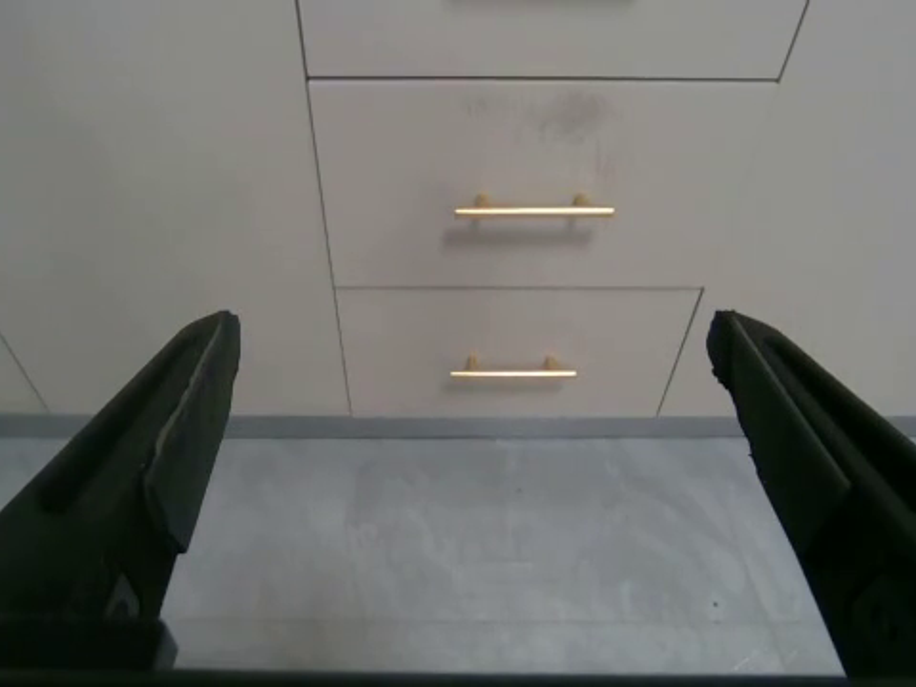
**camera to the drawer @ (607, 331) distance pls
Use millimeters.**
751 millimeters

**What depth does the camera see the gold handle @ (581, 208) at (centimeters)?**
60.8 centimeters

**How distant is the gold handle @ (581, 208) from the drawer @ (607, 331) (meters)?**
0.196 meters

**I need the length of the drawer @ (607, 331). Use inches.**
16.3 inches

